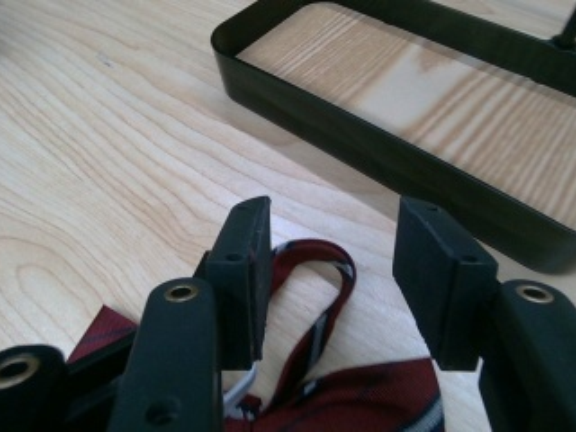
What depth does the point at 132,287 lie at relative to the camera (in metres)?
0.159

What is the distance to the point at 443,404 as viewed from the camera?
127 millimetres

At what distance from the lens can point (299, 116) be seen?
0.183 meters

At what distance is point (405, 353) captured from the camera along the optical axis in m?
0.137

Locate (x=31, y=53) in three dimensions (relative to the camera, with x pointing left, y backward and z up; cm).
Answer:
(16.4, -25.3, 10.4)

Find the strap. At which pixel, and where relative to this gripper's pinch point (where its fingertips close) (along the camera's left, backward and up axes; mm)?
[323,270], offset (-1, -45, -13)

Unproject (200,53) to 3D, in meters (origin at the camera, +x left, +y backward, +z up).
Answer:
(0.053, -0.240, 0.100)

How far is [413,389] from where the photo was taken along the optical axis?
0.123 meters

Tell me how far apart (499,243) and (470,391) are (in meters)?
0.058

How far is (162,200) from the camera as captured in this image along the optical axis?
0.181 meters

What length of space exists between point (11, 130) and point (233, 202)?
0.446 ft

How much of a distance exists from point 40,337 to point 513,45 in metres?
0.246

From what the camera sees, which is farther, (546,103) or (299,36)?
(299,36)

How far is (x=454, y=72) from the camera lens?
0.201m

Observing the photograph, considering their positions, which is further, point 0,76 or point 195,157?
point 0,76

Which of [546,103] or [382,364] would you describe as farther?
[546,103]

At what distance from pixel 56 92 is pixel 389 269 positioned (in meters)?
0.212

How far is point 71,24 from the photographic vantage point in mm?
269
